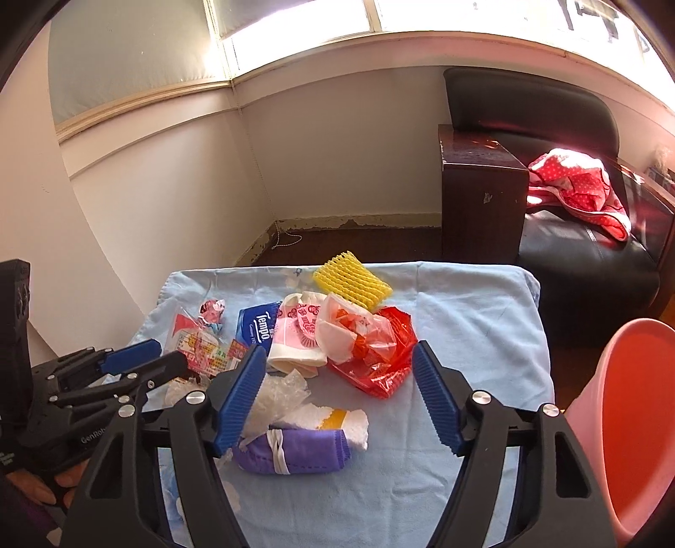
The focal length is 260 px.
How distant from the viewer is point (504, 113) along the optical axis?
65.3 centimetres

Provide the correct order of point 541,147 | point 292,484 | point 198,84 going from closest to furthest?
point 292,484, point 541,147, point 198,84

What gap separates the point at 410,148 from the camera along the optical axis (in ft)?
3.440

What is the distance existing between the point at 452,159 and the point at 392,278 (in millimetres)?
334

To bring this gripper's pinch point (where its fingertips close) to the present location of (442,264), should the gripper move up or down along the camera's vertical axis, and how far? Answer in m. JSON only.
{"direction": "up", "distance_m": 0.051}

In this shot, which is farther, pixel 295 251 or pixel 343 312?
pixel 295 251

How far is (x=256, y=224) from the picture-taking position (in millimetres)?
1370

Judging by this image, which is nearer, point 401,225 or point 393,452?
point 393,452

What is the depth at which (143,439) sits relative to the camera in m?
0.050

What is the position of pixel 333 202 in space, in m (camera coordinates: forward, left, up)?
(1.368, 0.027, 0.405)

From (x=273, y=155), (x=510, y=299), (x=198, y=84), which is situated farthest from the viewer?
(x=273, y=155)

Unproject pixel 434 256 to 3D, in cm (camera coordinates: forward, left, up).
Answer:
(111.4, -43.0, 9.6)

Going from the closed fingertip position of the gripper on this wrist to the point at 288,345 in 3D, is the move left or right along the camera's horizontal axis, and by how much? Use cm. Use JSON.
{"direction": "left", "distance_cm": 4.3}

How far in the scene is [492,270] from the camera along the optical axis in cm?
25.9

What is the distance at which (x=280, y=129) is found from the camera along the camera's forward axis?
113.0 cm

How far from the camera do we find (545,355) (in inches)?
6.82

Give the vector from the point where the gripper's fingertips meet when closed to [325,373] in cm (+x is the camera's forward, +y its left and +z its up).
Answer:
(9.6, 1.3, -5.1)

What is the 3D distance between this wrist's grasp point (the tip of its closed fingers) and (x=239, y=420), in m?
0.066

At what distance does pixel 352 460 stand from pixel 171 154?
3.662 feet

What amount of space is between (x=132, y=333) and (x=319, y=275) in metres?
0.597

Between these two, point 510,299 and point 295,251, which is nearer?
point 510,299

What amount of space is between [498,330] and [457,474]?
0.450 ft

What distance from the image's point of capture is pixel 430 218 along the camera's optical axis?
1.261 meters

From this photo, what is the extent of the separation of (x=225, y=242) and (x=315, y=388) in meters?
1.114

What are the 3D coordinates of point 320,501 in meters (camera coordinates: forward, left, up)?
(0.135, 0.013, -0.161)

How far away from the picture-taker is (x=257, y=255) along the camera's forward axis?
1.377 meters

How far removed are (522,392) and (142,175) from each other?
111.1cm
